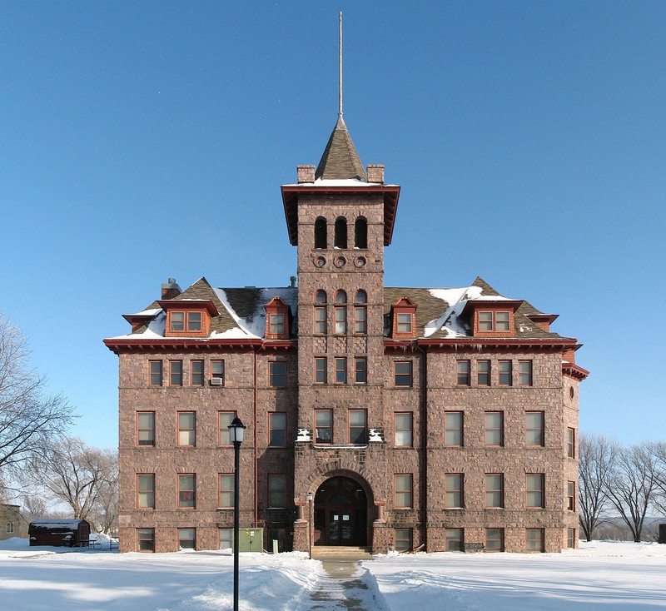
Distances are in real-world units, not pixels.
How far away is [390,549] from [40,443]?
22289mm

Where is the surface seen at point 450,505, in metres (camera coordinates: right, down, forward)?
(6.33, 10.76, 37.78)

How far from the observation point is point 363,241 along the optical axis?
3947cm

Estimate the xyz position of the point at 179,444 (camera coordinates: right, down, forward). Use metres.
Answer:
(-8.30, 7.54, 38.00)

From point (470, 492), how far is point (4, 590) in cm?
2481

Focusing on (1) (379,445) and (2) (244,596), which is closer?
(2) (244,596)

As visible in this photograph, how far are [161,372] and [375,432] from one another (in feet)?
39.8

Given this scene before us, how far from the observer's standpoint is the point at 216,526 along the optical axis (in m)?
37.2

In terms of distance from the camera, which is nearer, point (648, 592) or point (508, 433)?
point (648, 592)

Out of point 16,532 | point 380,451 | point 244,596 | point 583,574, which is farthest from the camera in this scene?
point 16,532

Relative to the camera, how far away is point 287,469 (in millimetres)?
38000

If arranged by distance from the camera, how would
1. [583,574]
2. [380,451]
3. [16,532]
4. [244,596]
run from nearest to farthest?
[244,596] < [583,574] < [380,451] < [16,532]

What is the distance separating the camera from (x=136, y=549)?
37156mm

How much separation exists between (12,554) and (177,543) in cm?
849

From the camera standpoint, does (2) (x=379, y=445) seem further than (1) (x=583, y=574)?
Yes

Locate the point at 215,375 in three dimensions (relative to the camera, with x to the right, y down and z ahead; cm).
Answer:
(-649, 388, 3875)

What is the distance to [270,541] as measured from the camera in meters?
37.3

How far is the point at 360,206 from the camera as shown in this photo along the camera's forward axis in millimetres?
39250

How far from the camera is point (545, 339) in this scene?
38.2 m

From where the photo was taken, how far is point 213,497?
3750 centimetres

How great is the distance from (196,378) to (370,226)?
12741 millimetres

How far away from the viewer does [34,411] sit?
140ft

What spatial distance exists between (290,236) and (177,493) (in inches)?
694
